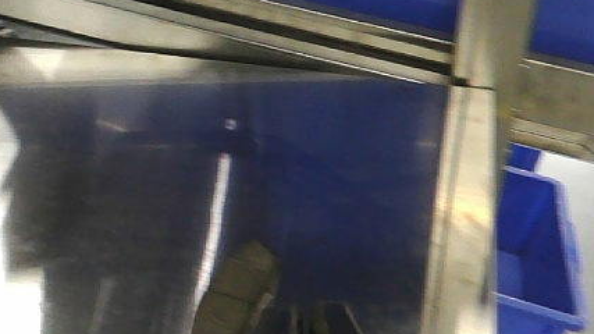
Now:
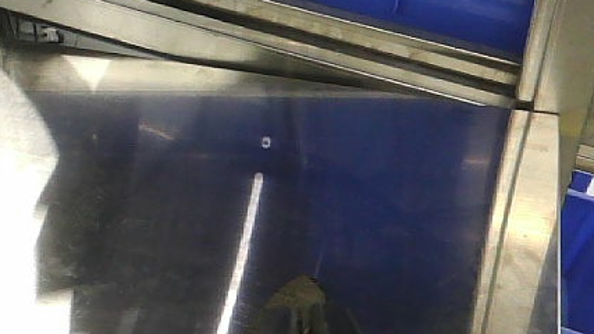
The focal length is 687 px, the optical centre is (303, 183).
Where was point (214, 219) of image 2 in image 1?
[176, 196]
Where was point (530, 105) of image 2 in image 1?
[465, 81]
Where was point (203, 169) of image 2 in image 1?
[162, 151]
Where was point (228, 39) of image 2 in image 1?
[178, 27]
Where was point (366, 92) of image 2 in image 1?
[314, 74]
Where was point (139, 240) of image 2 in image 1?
[105, 219]
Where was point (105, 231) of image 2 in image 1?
[70, 213]
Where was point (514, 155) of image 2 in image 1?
[453, 128]
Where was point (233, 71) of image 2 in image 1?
[184, 58]
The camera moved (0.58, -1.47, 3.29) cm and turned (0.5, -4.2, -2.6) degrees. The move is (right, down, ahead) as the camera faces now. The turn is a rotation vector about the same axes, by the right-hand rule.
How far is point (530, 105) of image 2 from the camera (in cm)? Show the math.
Match in image 1: (465, 81)
Lens distortion: small
With the camera's turn undone = (465, 81) rotated by (-0.5, 4.2, 2.6) degrees = (523, 94)
Disparity in y = 94 - 105 = -11 px
Pixels from centre = 94 - 183 = -89 px
Depth = (focal length * move down - pixels from centre * move ahead) / disparity = (687 * (-1.47) - (-89) * 3.29) / (-11) = (-1009.89 - (-292.81)) / (-11) = -717.08 / (-11) = 65.2 cm
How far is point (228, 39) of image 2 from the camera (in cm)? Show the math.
Match in image 1: (178, 27)
Lens distortion: small
With the camera's turn undone = (178, 27) rotated by (-0.5, 4.2, 2.6) degrees = (237, 31)
Disparity in x = 237 - 228 = 9 px, too small to triangulate
Depth: about 69.3 cm
